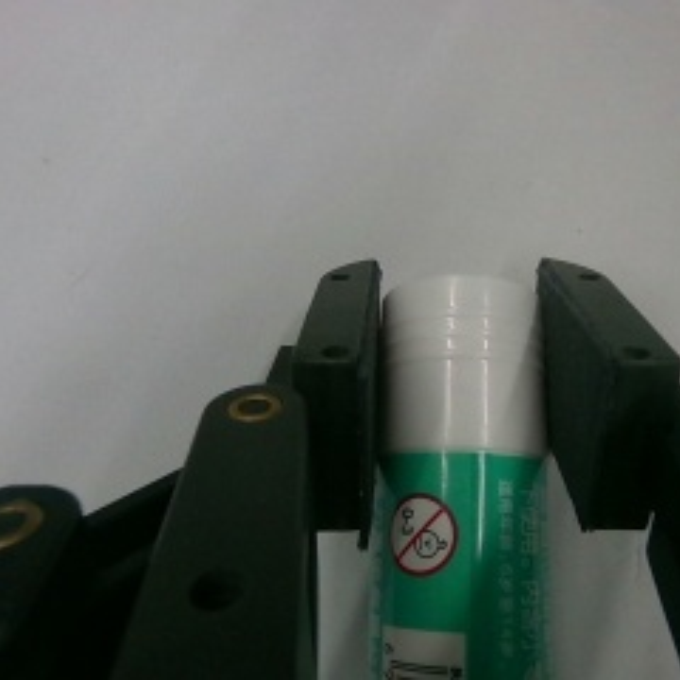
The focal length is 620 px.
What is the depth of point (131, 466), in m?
0.106
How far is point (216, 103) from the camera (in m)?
0.129
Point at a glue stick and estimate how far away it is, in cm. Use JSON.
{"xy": [457, 531], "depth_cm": 7.3}
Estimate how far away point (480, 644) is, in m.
0.070
